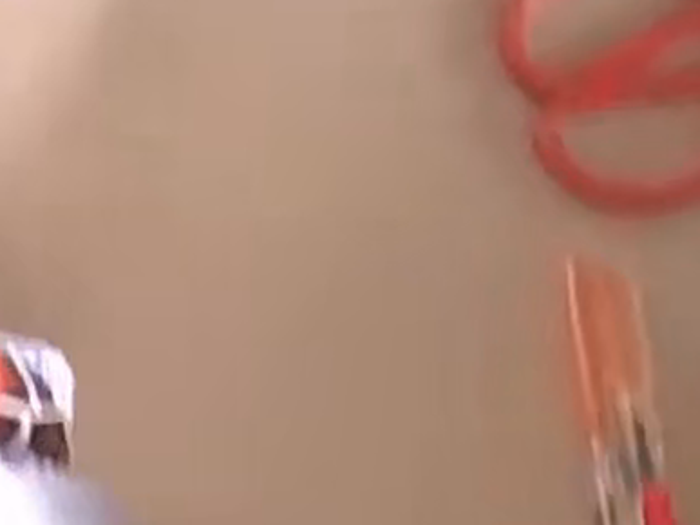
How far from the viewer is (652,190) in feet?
1.452

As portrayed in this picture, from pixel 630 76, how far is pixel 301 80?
10.5cm

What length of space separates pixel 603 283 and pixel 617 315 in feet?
0.035

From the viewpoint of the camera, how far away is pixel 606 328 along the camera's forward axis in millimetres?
422

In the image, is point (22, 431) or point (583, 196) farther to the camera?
point (583, 196)

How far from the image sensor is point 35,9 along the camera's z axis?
40.4cm

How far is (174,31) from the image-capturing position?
16.77 inches

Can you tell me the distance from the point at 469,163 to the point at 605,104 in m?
0.048

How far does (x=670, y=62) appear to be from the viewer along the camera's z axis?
1.486ft

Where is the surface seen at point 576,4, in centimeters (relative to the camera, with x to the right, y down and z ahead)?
(7.2, -8.3, 45.5)

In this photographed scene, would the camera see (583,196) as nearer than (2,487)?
No

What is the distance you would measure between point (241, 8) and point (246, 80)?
0.93 inches

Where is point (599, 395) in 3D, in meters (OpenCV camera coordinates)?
(0.073, 0.039, 0.418)

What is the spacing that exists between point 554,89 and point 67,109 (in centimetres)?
15.3

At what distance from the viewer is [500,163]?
0.440 m

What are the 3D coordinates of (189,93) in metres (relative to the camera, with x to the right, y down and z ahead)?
(-0.050, -0.052, 0.426)

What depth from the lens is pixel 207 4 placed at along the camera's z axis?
1.414 feet

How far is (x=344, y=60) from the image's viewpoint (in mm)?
439

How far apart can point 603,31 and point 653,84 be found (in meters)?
0.024

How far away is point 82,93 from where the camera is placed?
0.415 meters
